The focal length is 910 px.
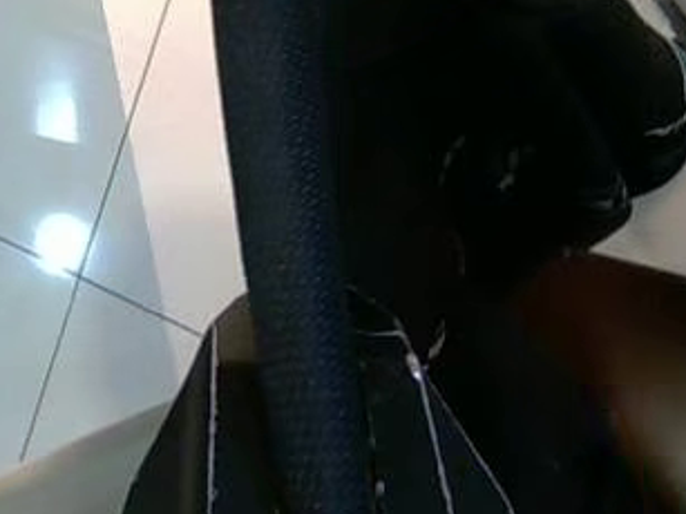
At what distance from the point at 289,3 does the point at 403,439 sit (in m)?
0.039

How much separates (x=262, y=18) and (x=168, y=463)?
0.128ft

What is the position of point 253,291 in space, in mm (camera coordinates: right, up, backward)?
(-8, -3, -75)

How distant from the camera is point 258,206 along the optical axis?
0.251 feet

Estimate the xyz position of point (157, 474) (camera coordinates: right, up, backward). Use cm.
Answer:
(-1.6, -1.8, -7.6)

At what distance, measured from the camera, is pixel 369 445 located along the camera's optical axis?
0.238 feet

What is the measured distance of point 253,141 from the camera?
0.076 meters

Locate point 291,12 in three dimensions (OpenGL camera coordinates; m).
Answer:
(-0.005, 0.022, -0.079)

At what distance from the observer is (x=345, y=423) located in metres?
0.071

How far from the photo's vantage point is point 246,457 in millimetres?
73

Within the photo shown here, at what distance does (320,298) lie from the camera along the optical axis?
0.073 m

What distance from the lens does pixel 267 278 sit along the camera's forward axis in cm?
7.4

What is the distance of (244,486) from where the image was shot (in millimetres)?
70

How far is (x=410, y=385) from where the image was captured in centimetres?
8.2
